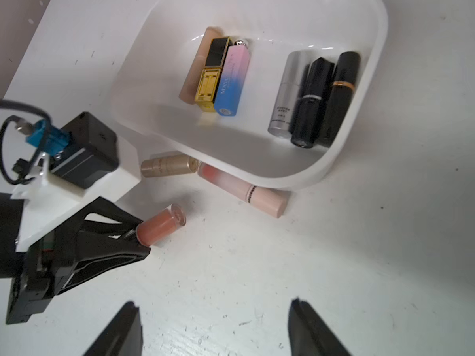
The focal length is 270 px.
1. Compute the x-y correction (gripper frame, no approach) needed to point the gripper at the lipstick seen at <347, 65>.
116 mm right and 55 mm up
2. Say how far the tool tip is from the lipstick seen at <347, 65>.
223 mm
